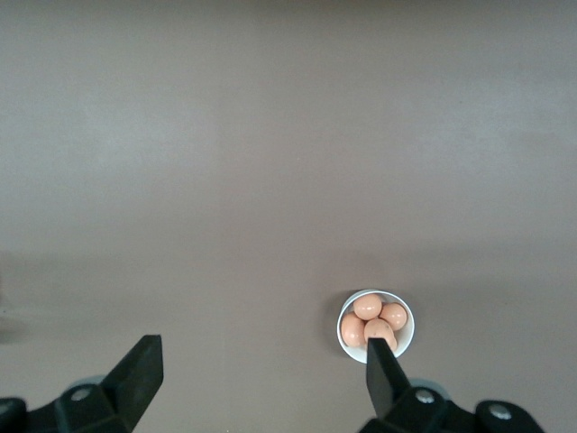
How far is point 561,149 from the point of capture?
544 millimetres

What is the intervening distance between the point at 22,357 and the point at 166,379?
0.802 feet

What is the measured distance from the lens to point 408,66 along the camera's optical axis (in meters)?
0.529

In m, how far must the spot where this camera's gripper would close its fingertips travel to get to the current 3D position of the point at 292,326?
0.432

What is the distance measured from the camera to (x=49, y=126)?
54.0 centimetres

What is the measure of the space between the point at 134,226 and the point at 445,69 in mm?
545

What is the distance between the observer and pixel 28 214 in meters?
0.557

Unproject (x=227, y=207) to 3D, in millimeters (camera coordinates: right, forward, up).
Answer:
(-100, 555, 16)

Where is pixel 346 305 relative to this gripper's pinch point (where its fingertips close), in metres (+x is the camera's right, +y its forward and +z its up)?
(0.097, 0.370, -0.074)

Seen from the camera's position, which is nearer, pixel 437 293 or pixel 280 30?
pixel 280 30

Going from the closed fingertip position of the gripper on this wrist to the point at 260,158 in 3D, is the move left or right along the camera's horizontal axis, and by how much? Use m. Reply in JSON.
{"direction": "left", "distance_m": 0.037}

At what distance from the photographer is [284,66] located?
52.9 centimetres

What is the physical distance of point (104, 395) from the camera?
0.109m

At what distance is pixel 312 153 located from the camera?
54.5 cm

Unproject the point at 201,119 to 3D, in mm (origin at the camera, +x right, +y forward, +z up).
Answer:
(-138, 538, 152)

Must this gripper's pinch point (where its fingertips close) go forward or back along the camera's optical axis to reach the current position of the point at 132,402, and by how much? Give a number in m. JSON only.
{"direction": "back", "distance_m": 0.043}

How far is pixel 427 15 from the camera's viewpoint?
52.0cm

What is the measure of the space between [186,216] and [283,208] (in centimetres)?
15.6

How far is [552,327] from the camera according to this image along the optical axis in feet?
1.897

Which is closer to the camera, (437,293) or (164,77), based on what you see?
(164,77)

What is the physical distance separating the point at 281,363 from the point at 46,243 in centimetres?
43.5

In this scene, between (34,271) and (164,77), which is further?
(34,271)

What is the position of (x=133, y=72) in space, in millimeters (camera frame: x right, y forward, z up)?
(-240, 530, 222)

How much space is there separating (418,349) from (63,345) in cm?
59.8
